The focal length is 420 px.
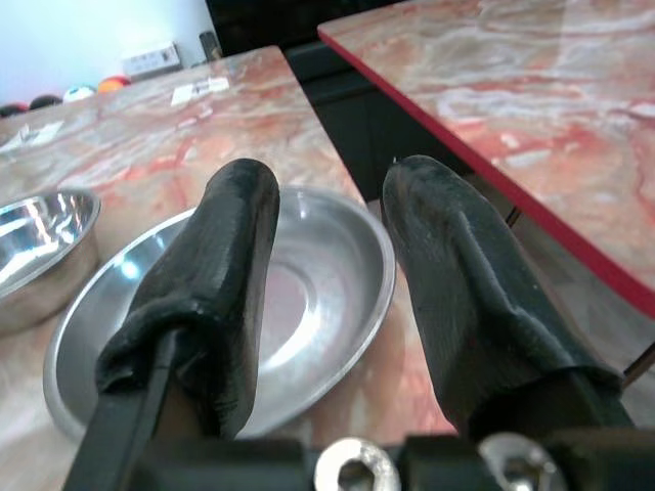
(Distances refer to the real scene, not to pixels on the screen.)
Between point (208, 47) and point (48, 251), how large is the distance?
3.781 feet

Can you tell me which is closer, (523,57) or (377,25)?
(523,57)

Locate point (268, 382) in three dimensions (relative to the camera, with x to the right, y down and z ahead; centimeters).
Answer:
(-2.8, 7.4, 20.9)

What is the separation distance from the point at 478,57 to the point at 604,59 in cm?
14.1

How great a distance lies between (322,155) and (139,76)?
43.57 inches

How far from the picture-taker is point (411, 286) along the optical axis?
0.295 ft

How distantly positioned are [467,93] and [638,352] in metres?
0.87

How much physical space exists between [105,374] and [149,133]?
58.7cm

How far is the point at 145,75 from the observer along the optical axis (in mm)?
1266

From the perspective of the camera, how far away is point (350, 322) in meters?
0.23

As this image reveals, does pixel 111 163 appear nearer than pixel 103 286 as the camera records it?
No

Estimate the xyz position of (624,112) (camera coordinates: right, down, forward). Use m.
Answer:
(0.251, -0.104, 0.334)

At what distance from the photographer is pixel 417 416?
0.596 feet

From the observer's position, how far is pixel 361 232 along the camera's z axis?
0.25m

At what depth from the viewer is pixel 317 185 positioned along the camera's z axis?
363 millimetres

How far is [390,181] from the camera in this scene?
0.320 feet

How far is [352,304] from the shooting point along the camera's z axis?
0.24 metres

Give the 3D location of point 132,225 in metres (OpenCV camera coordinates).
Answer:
(-0.172, -0.011, 0.371)

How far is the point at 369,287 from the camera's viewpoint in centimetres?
22.9

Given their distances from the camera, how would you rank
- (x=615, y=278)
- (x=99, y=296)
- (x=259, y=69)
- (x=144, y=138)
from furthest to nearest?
(x=259, y=69) > (x=144, y=138) > (x=99, y=296) > (x=615, y=278)

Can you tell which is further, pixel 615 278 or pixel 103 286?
pixel 103 286

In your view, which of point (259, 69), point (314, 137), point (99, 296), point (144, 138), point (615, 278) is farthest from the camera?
point (259, 69)

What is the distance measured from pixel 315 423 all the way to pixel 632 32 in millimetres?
570
